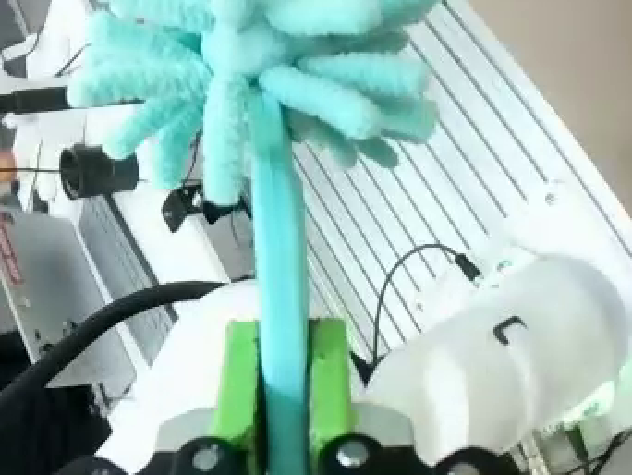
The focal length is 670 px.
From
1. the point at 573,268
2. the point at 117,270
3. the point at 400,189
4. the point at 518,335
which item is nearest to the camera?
the point at 518,335

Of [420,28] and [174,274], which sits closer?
[420,28]

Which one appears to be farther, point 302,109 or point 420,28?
point 420,28

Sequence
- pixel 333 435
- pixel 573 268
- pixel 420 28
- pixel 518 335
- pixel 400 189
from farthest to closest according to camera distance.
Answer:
pixel 400 189
pixel 420 28
pixel 573 268
pixel 518 335
pixel 333 435

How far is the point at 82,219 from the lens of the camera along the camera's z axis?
3.750ft

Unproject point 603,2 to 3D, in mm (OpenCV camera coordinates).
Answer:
(193, -152, 396)

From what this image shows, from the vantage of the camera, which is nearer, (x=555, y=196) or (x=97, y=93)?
(x=97, y=93)

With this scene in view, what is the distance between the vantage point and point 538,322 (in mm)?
502

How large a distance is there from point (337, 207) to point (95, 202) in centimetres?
48.3

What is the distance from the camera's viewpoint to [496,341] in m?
0.47

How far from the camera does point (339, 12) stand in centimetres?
10.4

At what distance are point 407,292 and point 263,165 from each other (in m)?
0.67

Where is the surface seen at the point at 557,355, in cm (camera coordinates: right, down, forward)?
(19.0, 9.4, 49.9)

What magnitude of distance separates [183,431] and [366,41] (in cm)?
7.6

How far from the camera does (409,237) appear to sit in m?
0.76

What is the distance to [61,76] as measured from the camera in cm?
102.2

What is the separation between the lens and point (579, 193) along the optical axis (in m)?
0.58

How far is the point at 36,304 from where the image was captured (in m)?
1.01

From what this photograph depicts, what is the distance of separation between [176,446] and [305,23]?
0.242ft

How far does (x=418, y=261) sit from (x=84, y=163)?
1.713 feet

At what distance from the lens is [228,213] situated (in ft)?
3.04

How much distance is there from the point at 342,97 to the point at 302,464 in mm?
70

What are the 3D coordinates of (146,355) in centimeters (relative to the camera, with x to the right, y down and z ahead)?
(-26.9, 19.2, 103.9)
